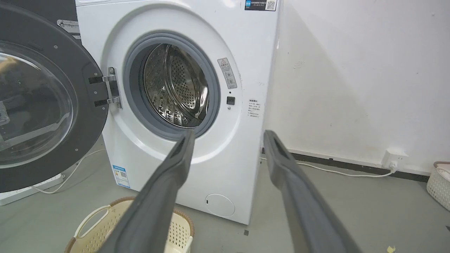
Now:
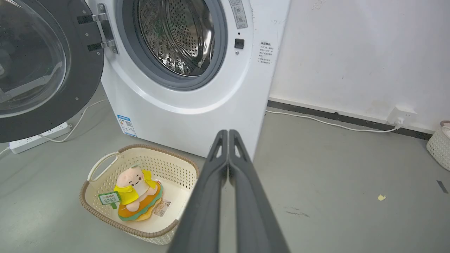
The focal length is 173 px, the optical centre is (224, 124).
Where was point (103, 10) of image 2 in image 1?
[113, 73]
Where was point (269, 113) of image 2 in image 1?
[265, 160]
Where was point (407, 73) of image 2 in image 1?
[390, 119]
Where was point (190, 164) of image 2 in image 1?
[184, 218]
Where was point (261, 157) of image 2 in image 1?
[260, 208]
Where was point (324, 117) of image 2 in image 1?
[320, 163]
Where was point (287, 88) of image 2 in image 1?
[280, 135]
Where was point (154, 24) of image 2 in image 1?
[157, 83]
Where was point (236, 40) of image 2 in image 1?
[228, 97]
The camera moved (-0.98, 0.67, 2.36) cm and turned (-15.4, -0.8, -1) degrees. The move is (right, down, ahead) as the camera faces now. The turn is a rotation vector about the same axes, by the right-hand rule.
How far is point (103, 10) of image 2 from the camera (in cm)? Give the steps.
In image 1: (113, 73)
Lens distortion: small
Without the rotation = (113, 73) rotated by (15.4, 0.8, 1) degrees = (104, 15)
Disparity in y = 15 − 10 = 5 px, too small to triangulate
Estimated depth ≈ 48.3 cm
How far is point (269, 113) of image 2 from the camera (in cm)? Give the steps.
In image 1: (265, 160)
Lens distortion: small
Without the rotation = (265, 160) rotated by (15.4, 0.8, 1) degrees = (267, 114)
Disparity in x = 267 − 269 = -2 px, too small to triangulate
Estimated depth ≈ 104.0 cm
